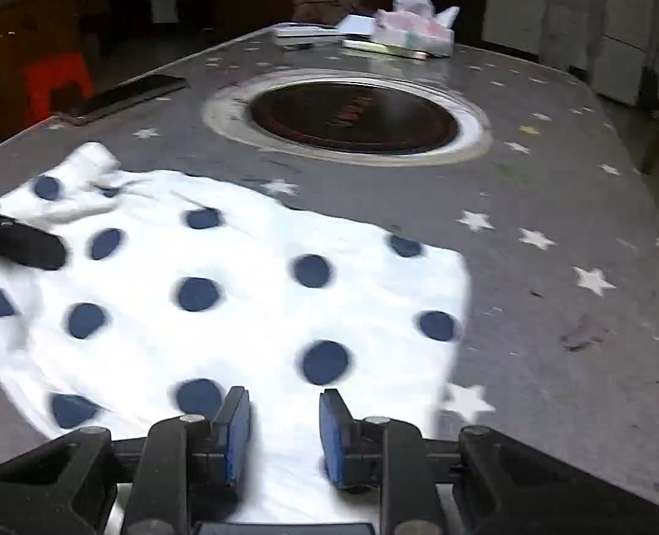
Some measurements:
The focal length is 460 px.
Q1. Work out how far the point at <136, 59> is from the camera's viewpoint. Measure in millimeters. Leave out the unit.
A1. 3446

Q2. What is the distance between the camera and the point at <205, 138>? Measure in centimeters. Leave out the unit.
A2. 40.0

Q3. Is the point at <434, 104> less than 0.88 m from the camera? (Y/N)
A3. Y

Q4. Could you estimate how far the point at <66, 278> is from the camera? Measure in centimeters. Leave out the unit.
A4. 19.2

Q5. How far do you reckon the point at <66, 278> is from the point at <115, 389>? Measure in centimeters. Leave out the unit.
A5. 7.1

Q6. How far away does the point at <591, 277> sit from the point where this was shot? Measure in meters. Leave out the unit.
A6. 0.270

